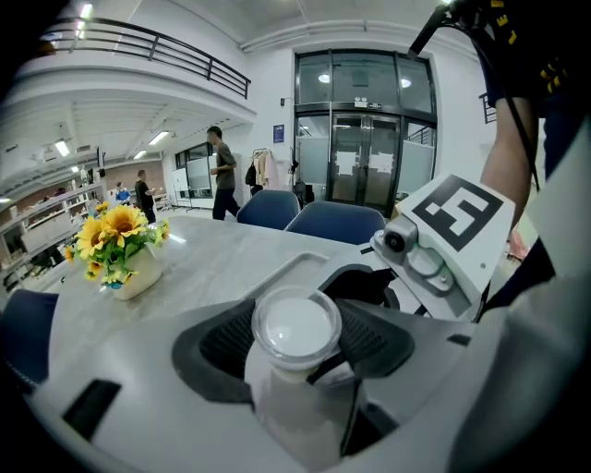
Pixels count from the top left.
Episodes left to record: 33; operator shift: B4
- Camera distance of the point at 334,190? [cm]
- From the lens, the point at 334,190 is about 341 centimeters away.
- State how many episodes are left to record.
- 33 episodes
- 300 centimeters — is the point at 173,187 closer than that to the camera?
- no
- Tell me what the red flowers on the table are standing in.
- The flowers are mainly yellow, not red, and they stand in a whitish pot.
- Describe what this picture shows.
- A wide-angle view from a gripper shows a round, clear-rimmed container between its jaws at a pale table with a pot of yellow flowers, with chairs, people and glass doors in the background.
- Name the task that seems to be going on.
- Gripping or moving a round container
